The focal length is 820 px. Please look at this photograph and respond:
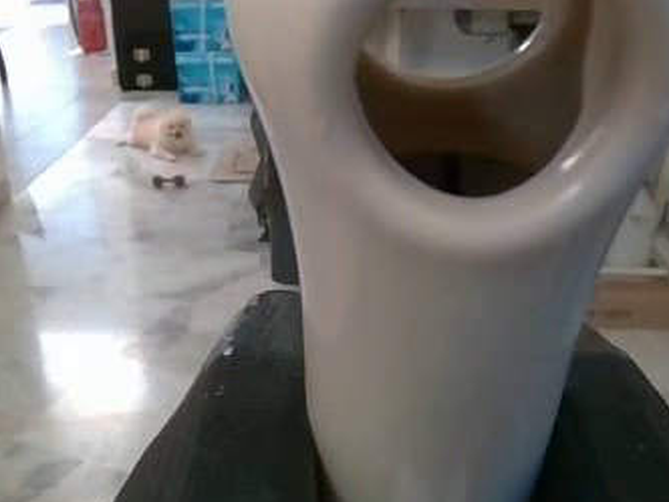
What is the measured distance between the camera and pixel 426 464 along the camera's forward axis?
63mm

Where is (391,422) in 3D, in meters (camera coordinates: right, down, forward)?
(0.004, 0.013, 0.061)

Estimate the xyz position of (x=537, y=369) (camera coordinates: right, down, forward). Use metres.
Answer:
(0.015, 0.009, 0.061)

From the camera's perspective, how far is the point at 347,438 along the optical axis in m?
0.064

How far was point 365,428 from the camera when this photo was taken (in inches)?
2.45

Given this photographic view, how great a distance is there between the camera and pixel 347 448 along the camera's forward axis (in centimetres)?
6.4

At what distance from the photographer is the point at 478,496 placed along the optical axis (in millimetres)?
66

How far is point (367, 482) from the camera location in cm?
6.5

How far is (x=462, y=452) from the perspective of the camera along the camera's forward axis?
62 mm

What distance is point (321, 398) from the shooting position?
0.210 ft

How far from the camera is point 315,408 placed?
0.066m
